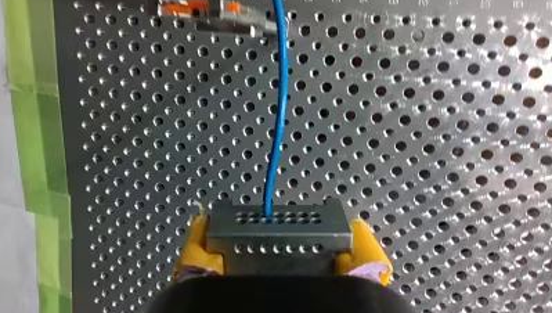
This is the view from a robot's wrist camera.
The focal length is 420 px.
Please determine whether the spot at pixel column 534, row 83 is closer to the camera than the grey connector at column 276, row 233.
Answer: no
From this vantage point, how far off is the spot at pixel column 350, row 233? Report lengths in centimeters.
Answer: 12.6 cm
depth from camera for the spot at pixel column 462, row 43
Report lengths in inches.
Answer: 11.5 in
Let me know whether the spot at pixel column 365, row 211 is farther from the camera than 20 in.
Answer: no
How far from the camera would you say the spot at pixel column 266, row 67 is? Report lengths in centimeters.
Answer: 33.0 cm
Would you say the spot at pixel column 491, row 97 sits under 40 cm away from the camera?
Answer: yes
